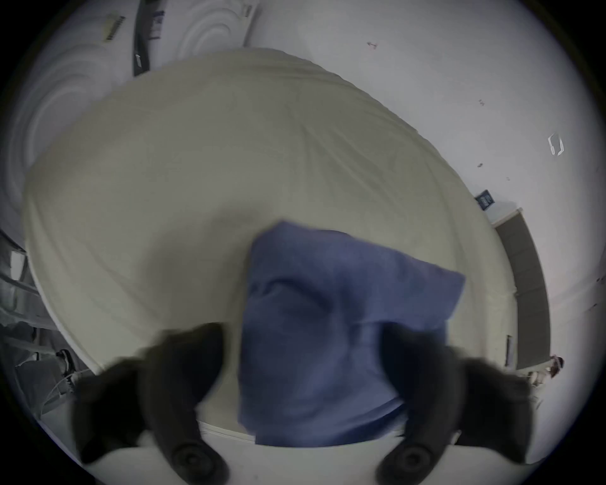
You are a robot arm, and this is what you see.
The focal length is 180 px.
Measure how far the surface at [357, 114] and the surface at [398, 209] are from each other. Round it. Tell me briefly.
Around 0.28 m, point to point.
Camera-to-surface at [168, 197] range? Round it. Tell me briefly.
Around 0.12 m.
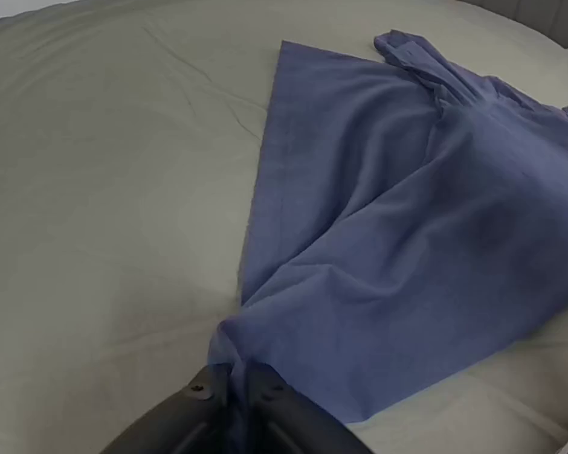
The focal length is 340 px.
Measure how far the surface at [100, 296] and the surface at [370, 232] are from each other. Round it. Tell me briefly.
Around 0.16 m, point to point.
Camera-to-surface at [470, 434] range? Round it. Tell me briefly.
Around 0.15 m.
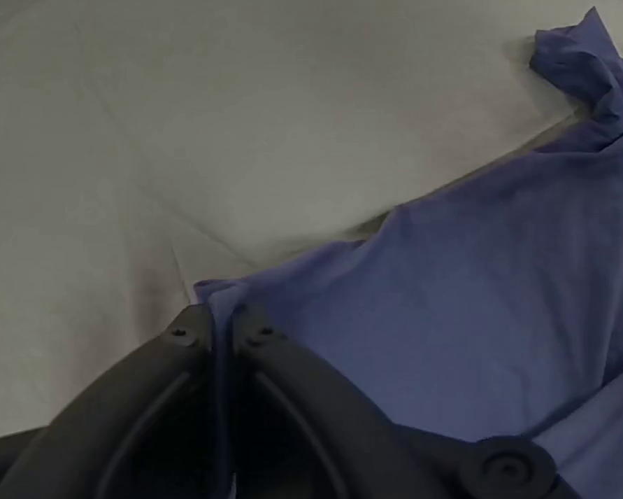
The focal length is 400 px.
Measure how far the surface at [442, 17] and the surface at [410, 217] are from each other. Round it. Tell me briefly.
Around 0.28 m, point to point.
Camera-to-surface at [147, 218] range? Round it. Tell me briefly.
Around 0.23 m.
